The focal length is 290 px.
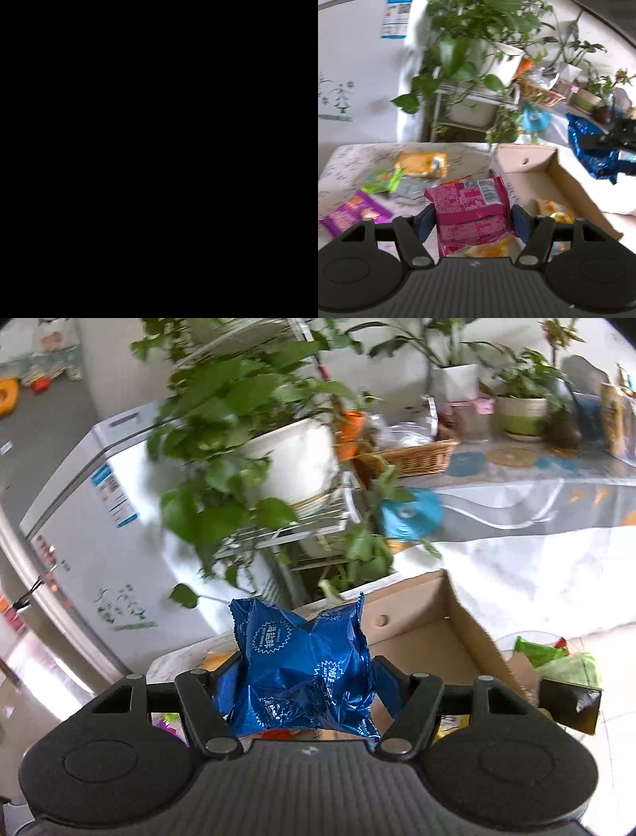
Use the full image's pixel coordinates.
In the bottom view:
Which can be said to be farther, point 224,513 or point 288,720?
point 224,513

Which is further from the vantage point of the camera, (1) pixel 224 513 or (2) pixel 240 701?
(1) pixel 224 513

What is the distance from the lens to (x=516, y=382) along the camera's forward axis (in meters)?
0.401

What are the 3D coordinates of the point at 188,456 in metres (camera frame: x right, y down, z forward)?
(-0.158, -0.174, 0.336)

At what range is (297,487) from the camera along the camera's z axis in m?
0.427

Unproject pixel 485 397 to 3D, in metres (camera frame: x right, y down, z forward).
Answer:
(0.395, -0.432, 0.471)

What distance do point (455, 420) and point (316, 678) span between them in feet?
2.256

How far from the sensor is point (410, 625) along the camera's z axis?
0.382m

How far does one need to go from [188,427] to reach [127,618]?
0.491 m

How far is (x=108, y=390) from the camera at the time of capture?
2.256ft

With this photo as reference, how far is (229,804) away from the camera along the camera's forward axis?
0.128ft

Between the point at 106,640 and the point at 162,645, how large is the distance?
281mm

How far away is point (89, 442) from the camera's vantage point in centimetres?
32.8

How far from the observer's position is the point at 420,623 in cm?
38.1

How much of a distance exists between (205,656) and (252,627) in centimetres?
44.8

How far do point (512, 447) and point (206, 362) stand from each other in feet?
2.165

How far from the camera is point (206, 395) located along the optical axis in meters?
0.293

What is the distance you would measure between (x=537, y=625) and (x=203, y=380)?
770 mm

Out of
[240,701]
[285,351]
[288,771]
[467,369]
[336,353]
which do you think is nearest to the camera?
[288,771]

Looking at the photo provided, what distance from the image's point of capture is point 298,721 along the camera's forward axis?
12.3 cm

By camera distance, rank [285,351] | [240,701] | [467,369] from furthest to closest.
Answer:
[467,369] > [285,351] > [240,701]

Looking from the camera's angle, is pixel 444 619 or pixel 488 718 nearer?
pixel 488 718

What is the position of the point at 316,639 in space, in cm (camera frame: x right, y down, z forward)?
(0.3, 2.2, 12.9)
